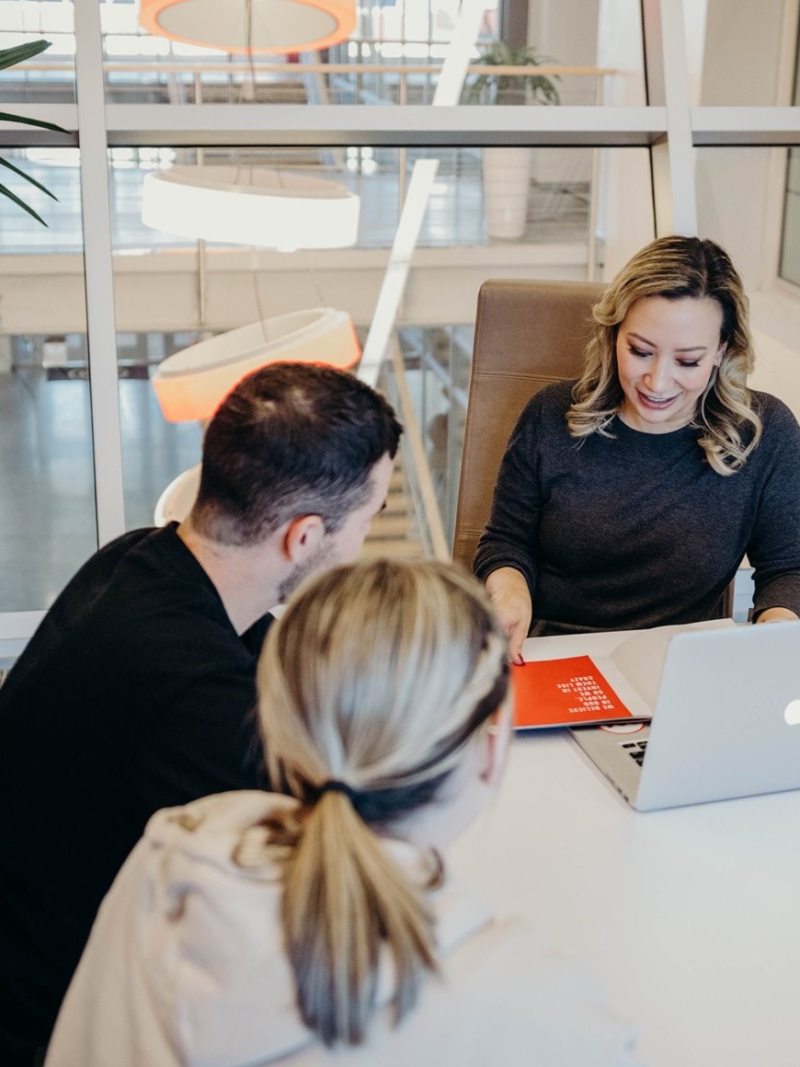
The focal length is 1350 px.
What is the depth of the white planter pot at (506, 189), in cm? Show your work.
Edges: (506, 148), (506, 241)
Actual size ≈ 22.8 cm
Apparent size = 241 − 148 = 93 px
Depth = focal length × actual size ÷ apparent size = 1350 × 22.8 ÷ 93 = 331.0 cm
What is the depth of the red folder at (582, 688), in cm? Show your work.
Edges: (517, 728), (637, 719)
Actual size ≈ 14.9 cm
Apparent size = √((637 − 517)² + (728 − 719)²) = 120 px
Depth = focal length × actual size ÷ apparent size = 1350 × 14.9 ÷ 120 = 167.6 cm
